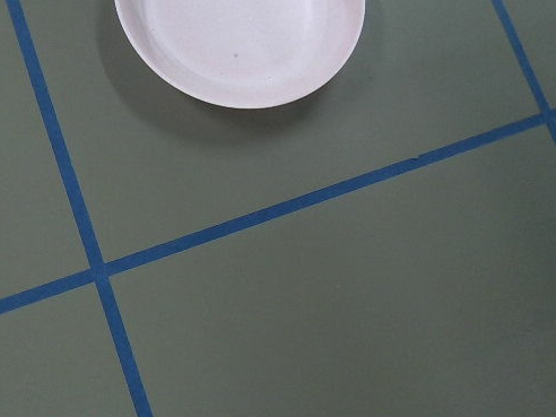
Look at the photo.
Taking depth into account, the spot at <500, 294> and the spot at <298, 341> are 173 mm apart.
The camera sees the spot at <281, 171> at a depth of 421 mm.
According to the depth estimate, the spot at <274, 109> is 427 mm from the camera.
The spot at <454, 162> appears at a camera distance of 453 mm.
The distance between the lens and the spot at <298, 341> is 403 mm.
